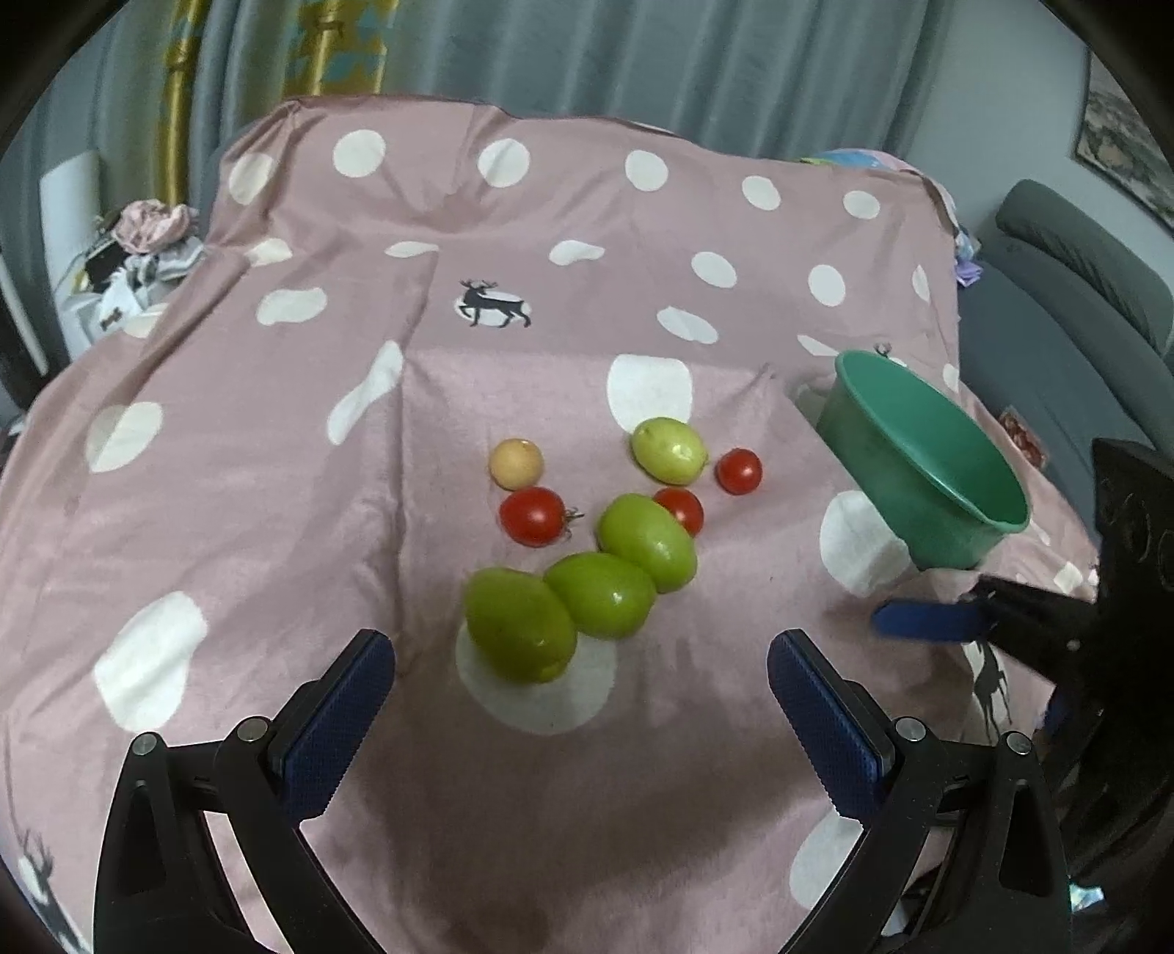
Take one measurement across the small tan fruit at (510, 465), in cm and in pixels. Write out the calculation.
Actual size ≈ 2.9 cm
Opposite edges: (488, 472), (543, 455)
Size in pixels = √((543 - 488)² + (472 - 455)²) = 58 px
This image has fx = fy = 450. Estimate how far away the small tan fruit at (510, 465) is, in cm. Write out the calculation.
Distance = focal length × actual size / size in pixels = 450 × 2.9 / 58 = 22.5 cm
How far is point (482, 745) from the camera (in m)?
0.138
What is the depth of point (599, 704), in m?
0.165
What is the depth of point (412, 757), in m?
0.119
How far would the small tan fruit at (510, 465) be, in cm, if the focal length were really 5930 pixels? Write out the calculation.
Distance = focal length × actual size / size in pixels = 5930 × 2.9 / 58 = 296.5 cm
